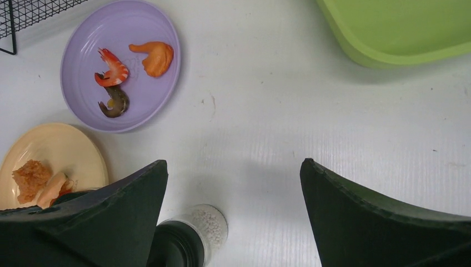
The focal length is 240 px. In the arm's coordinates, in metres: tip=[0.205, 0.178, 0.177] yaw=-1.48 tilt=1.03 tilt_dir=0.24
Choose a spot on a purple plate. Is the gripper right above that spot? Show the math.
Purple plate: pixel (128, 22)
Where the gripper would land: (266, 165)
Offset right in the picture ≈ -0.204 m
Offset up in the picture ≈ 0.217 m
Picture right, in the arm's axes = (cos(yaw), sin(yaw)) = (cos(-1.48), sin(-1.48)) = (0.091, -0.996)
Picture up, in the arm's axes = (-sin(yaw), cos(yaw)) = (0.996, 0.091)
Move = offset right * picture right + offset up * picture up = -0.204 * (0.091, -0.996) + 0.217 * (0.996, 0.091) = (0.198, 0.223) m
Goal = tip + move = (0.205, 0.178) + (0.198, 0.223) = (0.403, 0.401) m
Length of the move = sqrt(0.198^2 + 0.223^2) = 0.298 m
Lined up (within 0.02 m)? 0.298 >= 0.02, so no
